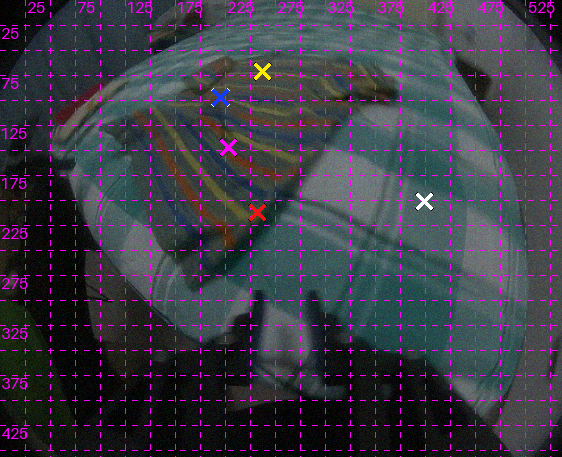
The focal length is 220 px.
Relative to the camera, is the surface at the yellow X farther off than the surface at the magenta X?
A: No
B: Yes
B
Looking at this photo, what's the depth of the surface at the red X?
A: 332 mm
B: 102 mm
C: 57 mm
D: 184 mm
D
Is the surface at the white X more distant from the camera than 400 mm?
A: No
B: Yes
A
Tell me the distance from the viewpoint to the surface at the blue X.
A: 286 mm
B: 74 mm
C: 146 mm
A
